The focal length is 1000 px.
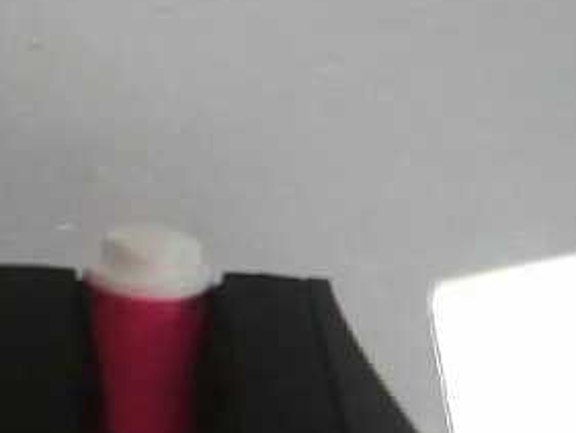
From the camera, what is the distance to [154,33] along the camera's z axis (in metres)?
0.157

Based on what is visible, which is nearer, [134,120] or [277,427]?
[277,427]

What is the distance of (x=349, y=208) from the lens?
169 millimetres

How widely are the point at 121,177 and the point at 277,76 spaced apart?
0.030 metres

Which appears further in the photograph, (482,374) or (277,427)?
(482,374)

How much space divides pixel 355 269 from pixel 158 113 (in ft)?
0.137

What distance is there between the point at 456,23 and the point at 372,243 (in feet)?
0.126

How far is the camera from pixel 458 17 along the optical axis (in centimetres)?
16.7

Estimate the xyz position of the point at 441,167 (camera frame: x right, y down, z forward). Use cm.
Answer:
(2.5, -0.8, 17.1)

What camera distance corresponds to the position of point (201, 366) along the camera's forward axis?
112 mm

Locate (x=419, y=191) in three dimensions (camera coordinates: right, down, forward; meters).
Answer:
(0.021, -0.004, 0.171)

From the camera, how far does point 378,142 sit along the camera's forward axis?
168 mm

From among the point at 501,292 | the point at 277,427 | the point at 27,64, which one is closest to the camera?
the point at 277,427

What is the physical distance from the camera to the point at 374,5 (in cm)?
16.4

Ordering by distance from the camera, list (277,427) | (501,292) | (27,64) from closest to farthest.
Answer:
1. (277,427)
2. (27,64)
3. (501,292)

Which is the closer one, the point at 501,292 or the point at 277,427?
the point at 277,427

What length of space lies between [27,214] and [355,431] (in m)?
0.084

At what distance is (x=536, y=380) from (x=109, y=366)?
0.306 ft

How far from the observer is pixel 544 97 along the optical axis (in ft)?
0.565

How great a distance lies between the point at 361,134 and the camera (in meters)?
0.167

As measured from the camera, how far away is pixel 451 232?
0.567 feet

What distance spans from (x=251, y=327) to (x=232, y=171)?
62 millimetres

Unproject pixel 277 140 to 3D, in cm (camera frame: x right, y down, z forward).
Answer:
(-0.2, -1.2, 16.4)
